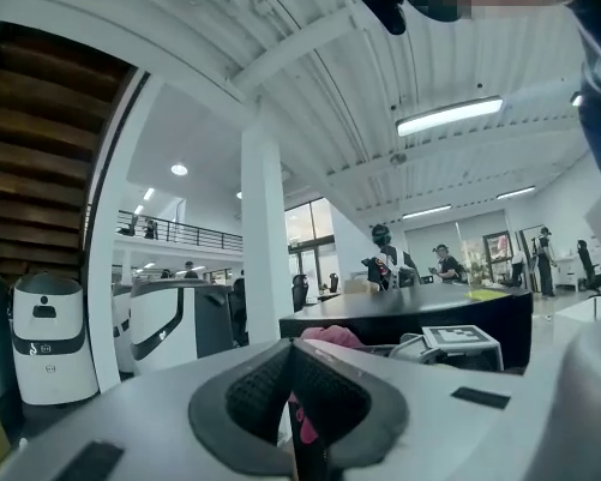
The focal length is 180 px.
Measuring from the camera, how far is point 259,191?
4.037ft

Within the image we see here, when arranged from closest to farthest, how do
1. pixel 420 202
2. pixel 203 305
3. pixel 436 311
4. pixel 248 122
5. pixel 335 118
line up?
pixel 436 311 → pixel 203 305 → pixel 248 122 → pixel 335 118 → pixel 420 202

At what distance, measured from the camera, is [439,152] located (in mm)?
2080

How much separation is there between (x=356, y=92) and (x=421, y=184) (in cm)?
263.9

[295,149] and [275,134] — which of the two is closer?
[275,134]

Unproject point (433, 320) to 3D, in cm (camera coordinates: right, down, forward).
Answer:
(17.2, 10.0, 19.3)

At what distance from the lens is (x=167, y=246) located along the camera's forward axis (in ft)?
17.42

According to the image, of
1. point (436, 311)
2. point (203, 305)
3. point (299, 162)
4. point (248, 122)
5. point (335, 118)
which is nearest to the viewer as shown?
point (436, 311)

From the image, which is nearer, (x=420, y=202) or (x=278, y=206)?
(x=278, y=206)

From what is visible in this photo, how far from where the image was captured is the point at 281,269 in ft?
3.84

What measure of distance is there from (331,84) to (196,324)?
2.22 metres

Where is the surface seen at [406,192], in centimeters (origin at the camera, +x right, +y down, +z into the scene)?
(228.1, -104.6, 360.7)

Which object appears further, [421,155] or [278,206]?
[421,155]

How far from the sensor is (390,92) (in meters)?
1.42

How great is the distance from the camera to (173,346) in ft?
2.74

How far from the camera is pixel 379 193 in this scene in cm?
359.9

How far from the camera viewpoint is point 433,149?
81.90 inches

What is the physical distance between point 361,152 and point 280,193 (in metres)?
1.68

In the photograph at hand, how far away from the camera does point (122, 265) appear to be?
4016 millimetres

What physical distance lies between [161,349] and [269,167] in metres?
1.43

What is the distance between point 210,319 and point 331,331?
1172 mm

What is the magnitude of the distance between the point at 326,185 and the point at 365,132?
93.5 centimetres

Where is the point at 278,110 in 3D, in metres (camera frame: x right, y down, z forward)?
(-0.197, -1.298, 1.594)
